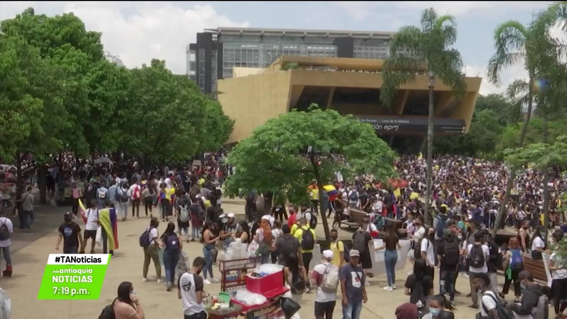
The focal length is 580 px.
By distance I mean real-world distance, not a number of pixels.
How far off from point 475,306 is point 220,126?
41974 mm

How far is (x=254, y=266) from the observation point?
896cm

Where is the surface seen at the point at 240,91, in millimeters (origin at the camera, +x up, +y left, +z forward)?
(7183, 4593, 61906)

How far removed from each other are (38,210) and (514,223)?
61.8 feet

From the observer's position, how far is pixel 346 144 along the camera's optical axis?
51.2 feet

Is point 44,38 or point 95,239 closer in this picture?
point 95,239

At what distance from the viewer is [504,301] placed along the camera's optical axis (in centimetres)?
766

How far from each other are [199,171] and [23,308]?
23654 millimetres

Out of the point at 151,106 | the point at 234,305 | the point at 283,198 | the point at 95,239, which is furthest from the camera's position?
the point at 151,106

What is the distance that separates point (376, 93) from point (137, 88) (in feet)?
110

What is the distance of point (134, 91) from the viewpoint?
3030 centimetres

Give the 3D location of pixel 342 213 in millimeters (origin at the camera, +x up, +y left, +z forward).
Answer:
(-1840, -2022, 19906)

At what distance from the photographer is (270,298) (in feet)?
26.7

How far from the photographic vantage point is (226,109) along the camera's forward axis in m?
66.2

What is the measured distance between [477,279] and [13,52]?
14158 mm

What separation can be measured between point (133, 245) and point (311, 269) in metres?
5.93

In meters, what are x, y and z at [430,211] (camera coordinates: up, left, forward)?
(-1.92, -5.44, 21.50)

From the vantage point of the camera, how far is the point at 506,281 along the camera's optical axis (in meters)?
11.5

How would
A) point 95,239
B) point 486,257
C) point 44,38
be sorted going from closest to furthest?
1. point 486,257
2. point 95,239
3. point 44,38

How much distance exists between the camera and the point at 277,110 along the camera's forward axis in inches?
2175

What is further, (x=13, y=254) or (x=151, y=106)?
(x=151, y=106)

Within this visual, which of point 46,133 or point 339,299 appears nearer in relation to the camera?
point 339,299

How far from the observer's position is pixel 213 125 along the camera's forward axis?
49.4 meters
